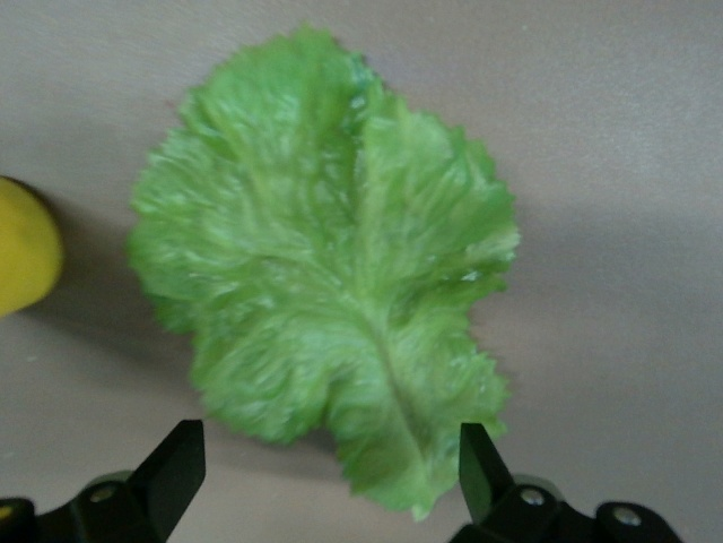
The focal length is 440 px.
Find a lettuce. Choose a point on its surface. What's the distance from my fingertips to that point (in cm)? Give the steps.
Where the fingertips would meet: pixel (335, 432), depth ≈ 16.4 cm
Lettuce: pixel (322, 231), depth ≈ 13.4 cm
Forward = object depth − fingertip depth = 13.4 − 16.4 = -3.0 cm
Right of the fingertips ≈ -0.2 cm
Down from the fingertips ≈ -7.3 cm
Total distance = √(forward² + right² + down²) = √((-3.0)² + (-0.2)² + (-7.3)²) = 7.9 cm
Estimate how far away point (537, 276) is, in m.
0.150
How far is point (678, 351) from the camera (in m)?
0.155
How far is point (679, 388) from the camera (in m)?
0.159
